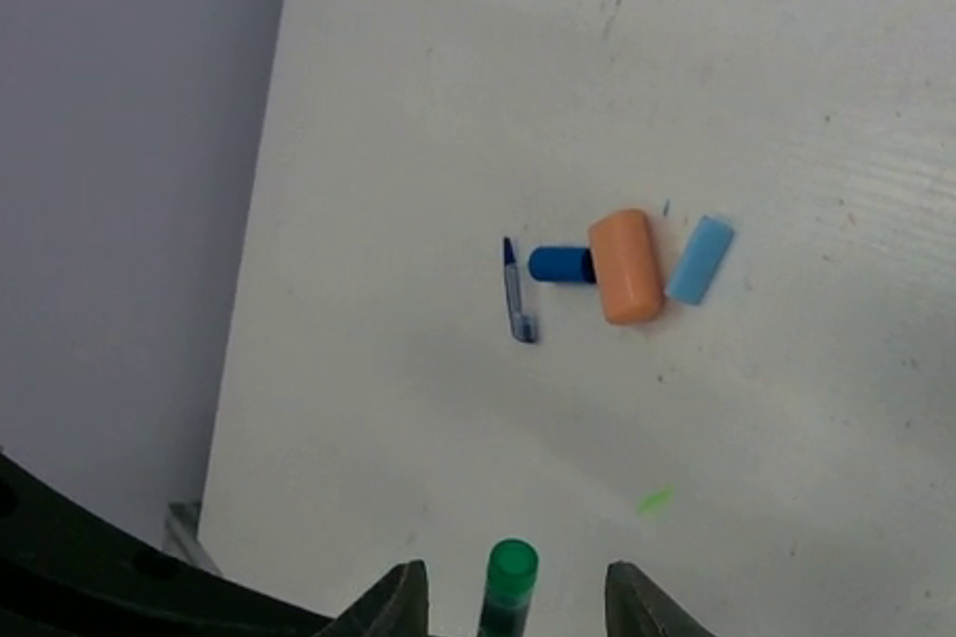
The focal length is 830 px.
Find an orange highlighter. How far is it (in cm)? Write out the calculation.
Location: (620, 238)
Edges: (614, 214), (638, 323)
Size in the image = sqrt((638 - 614)^2 + (323 - 214)^2) = 112 px
Physical size: about 4.2 cm
Depth = focal length * physical size / size in the image = 830 * 4.2 / 112 = 31.1 cm
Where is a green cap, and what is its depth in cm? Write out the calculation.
Location: (513, 564)
Edges: (512, 539), (512, 598)
Size in the image = 598 - 539 = 59 px
Physical size: about 1.1 cm
Depth = focal length * physical size / size in the image = 830 * 1.1 / 59 = 15.5 cm
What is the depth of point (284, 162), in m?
0.534
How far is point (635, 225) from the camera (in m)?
0.307
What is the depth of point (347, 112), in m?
0.475
